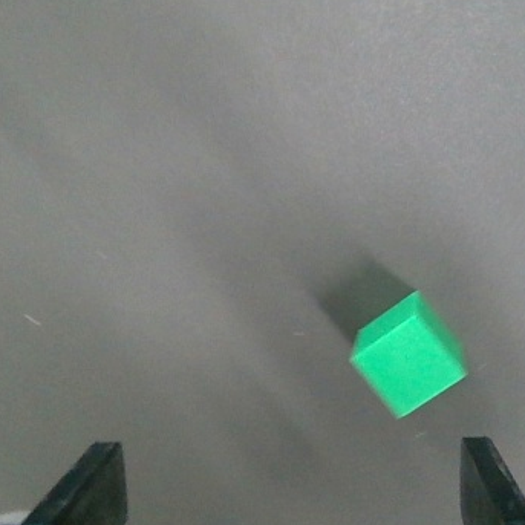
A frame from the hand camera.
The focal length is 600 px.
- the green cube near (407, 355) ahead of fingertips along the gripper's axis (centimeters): 8.4
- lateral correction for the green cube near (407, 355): right
